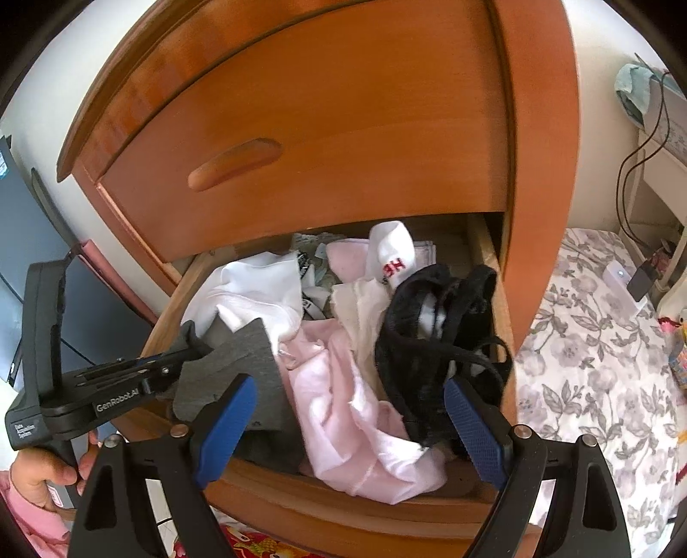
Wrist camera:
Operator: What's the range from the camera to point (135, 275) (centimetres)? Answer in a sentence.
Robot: In this image, the depth of point (135, 275) is roughly 112.0 centimetres.
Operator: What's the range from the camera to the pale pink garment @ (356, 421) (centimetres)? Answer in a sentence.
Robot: In this image, the depth of the pale pink garment @ (356, 421) is roughly 13.6 centimetres.
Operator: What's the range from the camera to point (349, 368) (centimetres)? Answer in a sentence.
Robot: In this image, the depth of point (349, 368) is roughly 16.5 centimetres.
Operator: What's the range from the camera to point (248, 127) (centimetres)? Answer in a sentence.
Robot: In this image, the depth of point (248, 127) is roughly 13.6 centimetres.
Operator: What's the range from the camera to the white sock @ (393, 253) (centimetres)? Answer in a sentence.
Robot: In this image, the depth of the white sock @ (393, 253) is roughly 18.3 centimetres.
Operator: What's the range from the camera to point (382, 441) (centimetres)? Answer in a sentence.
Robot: In this image, the depth of point (382, 441) is roughly 11.6 centimetres.
